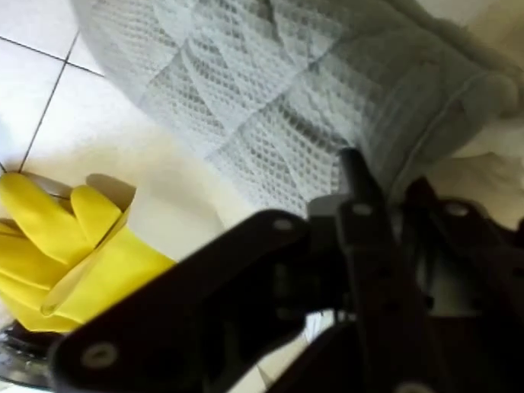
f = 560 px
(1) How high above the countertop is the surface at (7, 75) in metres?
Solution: 0.000 meters.
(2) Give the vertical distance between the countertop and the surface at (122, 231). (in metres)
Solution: 0.037 meters.
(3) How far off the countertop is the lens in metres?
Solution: 0.384 meters.
